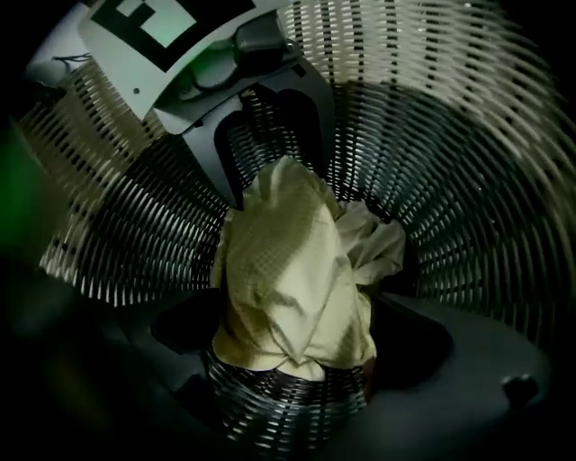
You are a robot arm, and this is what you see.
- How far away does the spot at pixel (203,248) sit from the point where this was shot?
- The range from the camera to the spot at pixel (203,248) is 0.196 m.
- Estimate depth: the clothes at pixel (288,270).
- Relative to the camera, the clothes at pixel (288,270) sit at a depth of 0.123 m.
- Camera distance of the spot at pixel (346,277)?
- In camera coordinates, the spot at pixel (346,277) has a depth of 0.121 m.
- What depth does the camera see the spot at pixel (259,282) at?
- Looking through the camera, the spot at pixel (259,282) is about 0.132 m away.
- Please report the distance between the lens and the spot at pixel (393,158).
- The camera depth at the spot at pixel (393,158) is 0.129 m.
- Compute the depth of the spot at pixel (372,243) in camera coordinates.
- In this image, the depth of the spot at pixel (372,243) is roughly 0.151 m.
